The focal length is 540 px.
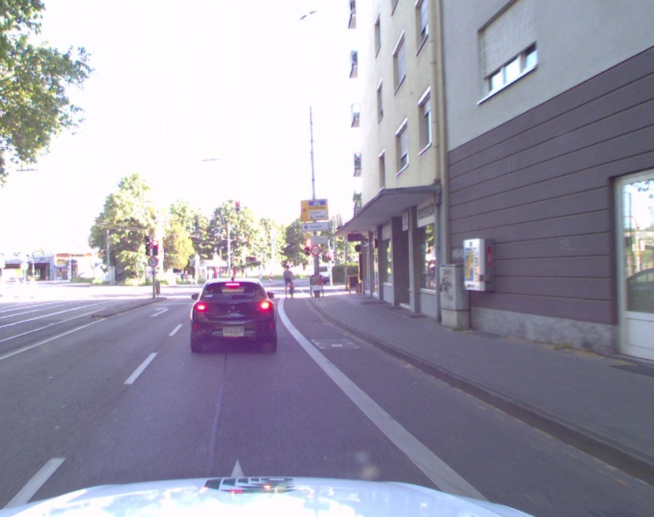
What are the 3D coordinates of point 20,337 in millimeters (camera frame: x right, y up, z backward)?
(-7805, -1981, -12595)

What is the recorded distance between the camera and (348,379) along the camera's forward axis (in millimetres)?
7809

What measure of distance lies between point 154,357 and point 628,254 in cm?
761

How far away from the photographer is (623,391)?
247 inches

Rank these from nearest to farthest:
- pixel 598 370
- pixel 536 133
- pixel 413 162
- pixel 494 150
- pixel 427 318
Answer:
pixel 598 370 → pixel 536 133 → pixel 494 150 → pixel 427 318 → pixel 413 162

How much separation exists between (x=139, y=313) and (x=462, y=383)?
16.1 m

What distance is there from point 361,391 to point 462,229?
6466 mm

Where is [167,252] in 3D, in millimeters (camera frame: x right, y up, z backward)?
(-22893, 797, -73820)

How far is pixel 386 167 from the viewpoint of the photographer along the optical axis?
824 inches

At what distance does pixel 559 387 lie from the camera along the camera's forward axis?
658 cm

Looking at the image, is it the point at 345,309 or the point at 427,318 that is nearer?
the point at 427,318

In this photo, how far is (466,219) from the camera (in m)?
12.3

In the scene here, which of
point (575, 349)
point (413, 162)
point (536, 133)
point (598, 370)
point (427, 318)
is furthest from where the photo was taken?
point (413, 162)

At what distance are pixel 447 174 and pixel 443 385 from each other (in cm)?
678

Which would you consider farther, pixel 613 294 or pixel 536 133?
pixel 536 133

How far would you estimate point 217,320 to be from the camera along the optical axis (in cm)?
977

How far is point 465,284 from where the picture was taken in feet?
39.1

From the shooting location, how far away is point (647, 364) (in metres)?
7.53

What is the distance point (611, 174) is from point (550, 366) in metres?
2.72

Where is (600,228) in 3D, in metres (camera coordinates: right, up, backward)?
(3.74, 0.41, -8.36)

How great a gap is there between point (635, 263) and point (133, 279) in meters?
69.6

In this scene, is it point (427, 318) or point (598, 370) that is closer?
point (598, 370)

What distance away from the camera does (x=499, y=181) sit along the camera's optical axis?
35.9 feet
